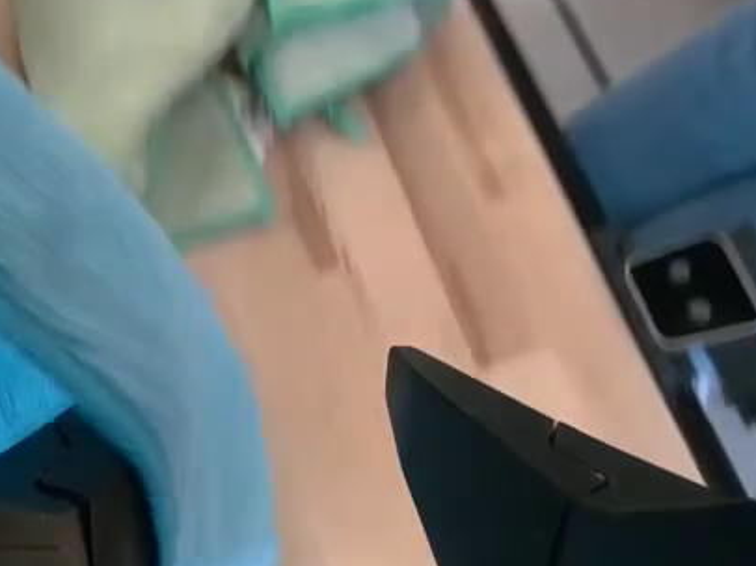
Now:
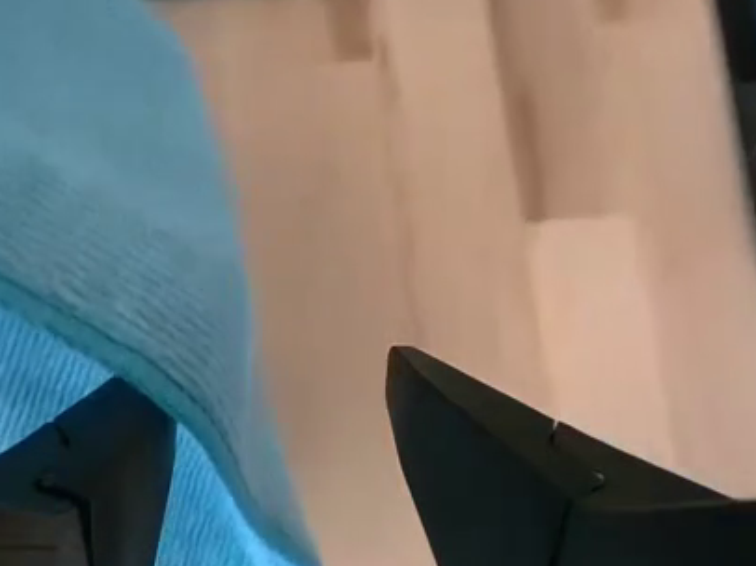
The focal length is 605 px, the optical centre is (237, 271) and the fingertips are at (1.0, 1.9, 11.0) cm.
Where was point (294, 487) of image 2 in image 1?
out of view
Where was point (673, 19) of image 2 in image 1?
[534, 191]
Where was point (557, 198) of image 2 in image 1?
[495, 347]
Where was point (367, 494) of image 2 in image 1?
out of view
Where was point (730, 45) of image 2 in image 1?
[576, 205]
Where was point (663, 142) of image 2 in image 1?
[555, 287]
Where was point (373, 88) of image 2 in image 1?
[345, 289]
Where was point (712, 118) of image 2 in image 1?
[581, 262]
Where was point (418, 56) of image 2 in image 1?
[371, 255]
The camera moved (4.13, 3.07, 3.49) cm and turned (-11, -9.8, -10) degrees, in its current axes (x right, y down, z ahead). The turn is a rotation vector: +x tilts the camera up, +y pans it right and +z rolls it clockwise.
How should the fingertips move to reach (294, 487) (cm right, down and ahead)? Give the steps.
In image 1: out of view, so can't triangulate
Depth by eye ≈ 17.0 cm
Right of the camera = (x - centre x) * depth / focal length = (294 - 237) * 17.0 / 605 = 1.6 cm
Down from the camera = (y - centre y) * depth / focal length = (487 - 271) * 17.0 / 605 = 6.1 cm
Offset = (right, down, depth) - fingertips = (1.6, 6.1, 17.0) - (1.0, 1.9, 11.0) = (0.6, 4.2, 6.0) cm
Would closing now pinch that exact spot? no
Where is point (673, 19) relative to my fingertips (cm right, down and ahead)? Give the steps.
In image 1: (534, 191)
Lens distortion: small
Corrected for the turn = (534, 191) rotated by (11, 9.8, 10) degrees = (713, 125)
Parallax in y = 125 - 19 = 106 px
Pixels from centre = 125 - 271 = -146 px
Depth = (focal length * move down - pixels from centre * move ahead) / parallax = (605 * 3.07 - (-146) * 3.49) / 106 = (1857.35 - (-509.54)) / 106 = 2366.89 / 106 = 22.3 cm
Right of the camera ≈ 16.3 cm
Down from the camera ≈ -9.5 cm
Offset = (right, down, depth) - fingertips = (16.3, -9.5, 22.3) - (1.0, 1.9, 11.0) = (15.3, -11.4, 11.3) cm
Would closing now pinch that exact spot? no
